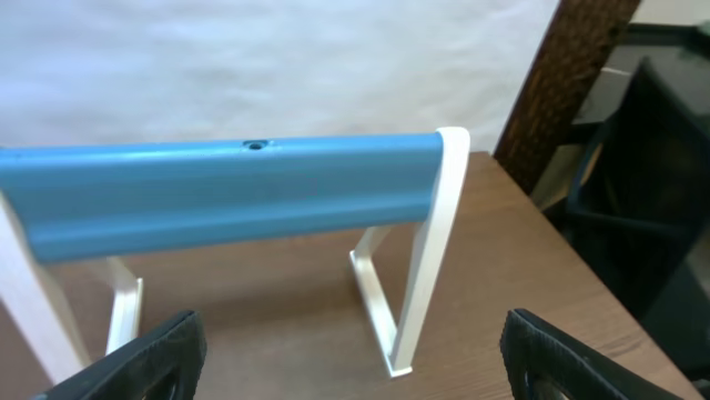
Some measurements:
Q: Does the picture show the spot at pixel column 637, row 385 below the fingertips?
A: yes
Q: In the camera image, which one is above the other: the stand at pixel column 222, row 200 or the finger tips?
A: the stand at pixel column 222, row 200
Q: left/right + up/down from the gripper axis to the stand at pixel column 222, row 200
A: left 0.086 m; down 0.032 m
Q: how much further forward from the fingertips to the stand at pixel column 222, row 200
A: 0.134 m
